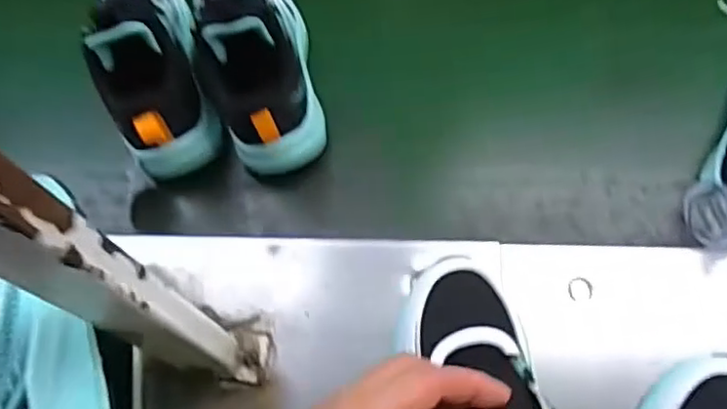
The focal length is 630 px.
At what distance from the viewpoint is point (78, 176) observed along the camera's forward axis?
0.658 metres

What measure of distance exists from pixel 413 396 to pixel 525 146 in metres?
0.421

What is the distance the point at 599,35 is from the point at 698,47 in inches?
3.62

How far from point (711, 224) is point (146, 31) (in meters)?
0.426

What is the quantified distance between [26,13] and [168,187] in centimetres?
26.6

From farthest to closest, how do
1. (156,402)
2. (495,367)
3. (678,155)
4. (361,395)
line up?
(678,155) > (156,402) > (495,367) > (361,395)

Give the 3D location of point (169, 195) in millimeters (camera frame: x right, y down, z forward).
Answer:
(-158, -8, 532)

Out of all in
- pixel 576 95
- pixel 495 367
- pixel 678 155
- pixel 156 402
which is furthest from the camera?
pixel 576 95

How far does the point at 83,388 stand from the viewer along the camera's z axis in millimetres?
314

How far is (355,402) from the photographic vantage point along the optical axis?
10.78 inches

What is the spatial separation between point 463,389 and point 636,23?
0.438 m

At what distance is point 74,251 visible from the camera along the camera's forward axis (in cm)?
24.4

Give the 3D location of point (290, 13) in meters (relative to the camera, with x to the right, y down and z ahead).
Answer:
(-0.061, -0.163, 0.538)

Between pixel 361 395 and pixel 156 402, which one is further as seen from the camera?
pixel 156 402

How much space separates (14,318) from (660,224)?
416 millimetres

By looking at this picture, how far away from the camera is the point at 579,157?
2.046 feet

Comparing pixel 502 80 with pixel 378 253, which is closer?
pixel 378 253

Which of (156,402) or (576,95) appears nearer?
(156,402)

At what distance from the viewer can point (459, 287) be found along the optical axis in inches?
16.21

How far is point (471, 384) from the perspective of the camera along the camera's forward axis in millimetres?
295

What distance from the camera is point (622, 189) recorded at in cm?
46.8

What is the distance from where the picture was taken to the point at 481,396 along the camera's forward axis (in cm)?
29.5

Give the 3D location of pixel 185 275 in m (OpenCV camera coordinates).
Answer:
(-0.125, 0.050, 0.462)
